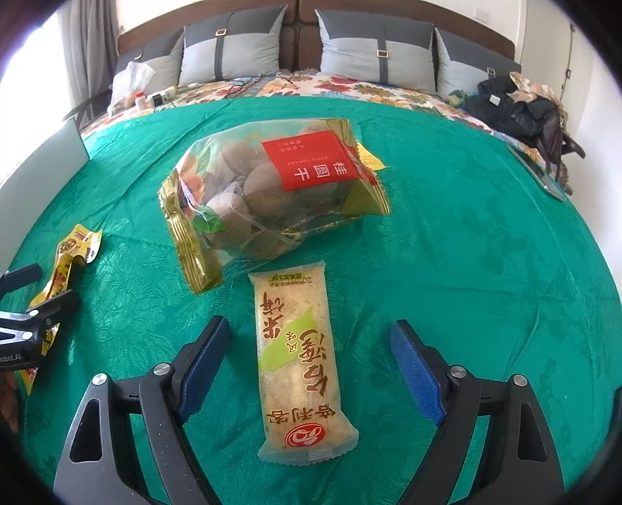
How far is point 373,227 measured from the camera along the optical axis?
0.161 metres

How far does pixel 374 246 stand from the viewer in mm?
151

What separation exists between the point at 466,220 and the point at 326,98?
347mm

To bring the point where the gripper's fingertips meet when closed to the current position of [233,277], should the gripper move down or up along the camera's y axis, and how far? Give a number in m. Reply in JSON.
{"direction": "up", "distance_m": 0.024}

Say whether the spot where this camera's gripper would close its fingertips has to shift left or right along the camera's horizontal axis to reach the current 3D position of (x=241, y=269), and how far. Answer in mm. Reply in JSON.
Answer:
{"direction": "left", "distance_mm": 36}

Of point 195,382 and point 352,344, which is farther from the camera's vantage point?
point 352,344

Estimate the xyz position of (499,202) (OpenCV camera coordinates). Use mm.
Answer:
(208, -59, 192)

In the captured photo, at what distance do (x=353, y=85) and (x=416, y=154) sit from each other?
0.758m

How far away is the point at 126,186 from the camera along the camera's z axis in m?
0.205

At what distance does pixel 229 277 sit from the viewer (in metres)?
0.135

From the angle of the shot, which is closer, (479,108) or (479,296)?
(479,296)

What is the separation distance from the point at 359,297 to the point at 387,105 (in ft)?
1.324

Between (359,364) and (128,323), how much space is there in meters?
0.137

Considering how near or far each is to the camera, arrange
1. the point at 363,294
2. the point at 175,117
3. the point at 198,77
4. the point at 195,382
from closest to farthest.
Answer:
the point at 195,382, the point at 363,294, the point at 175,117, the point at 198,77

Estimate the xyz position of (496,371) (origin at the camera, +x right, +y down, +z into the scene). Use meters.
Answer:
(0.111, 0.067, 0.095)

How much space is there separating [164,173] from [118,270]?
0.127 meters

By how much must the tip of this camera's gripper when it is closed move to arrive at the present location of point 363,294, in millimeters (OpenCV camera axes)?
(30, -16, 1)

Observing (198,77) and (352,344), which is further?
(198,77)

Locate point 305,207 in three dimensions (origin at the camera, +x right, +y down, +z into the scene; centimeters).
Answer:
(-0.1, -2.5, 11.8)

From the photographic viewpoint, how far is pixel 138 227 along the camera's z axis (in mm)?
164

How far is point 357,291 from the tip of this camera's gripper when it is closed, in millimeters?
32

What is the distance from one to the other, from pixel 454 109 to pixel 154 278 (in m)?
1.074

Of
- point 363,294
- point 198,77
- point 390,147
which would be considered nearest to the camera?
point 363,294

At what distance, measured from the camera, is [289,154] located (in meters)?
0.107

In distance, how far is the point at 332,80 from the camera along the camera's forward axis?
2.620ft

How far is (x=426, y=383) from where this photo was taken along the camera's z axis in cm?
6.8

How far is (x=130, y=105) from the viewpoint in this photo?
84.0cm
